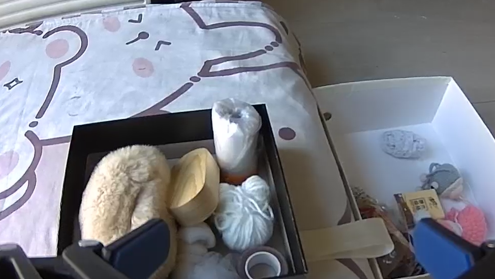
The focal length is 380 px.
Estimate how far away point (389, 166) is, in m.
0.612
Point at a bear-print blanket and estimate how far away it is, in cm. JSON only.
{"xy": [33, 81], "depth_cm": 47.0}
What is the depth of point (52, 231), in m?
0.325
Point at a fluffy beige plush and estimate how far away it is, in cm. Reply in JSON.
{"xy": [120, 188], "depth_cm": 28.7}
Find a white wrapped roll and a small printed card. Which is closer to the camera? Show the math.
White wrapped roll: at (237, 137), depth ~ 33.0 cm
Small printed card: at (425, 203), depth ~ 55.1 cm
Compare the depths: 33.0 < 55.1
Closer to the camera: white wrapped roll
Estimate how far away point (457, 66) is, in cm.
87.1
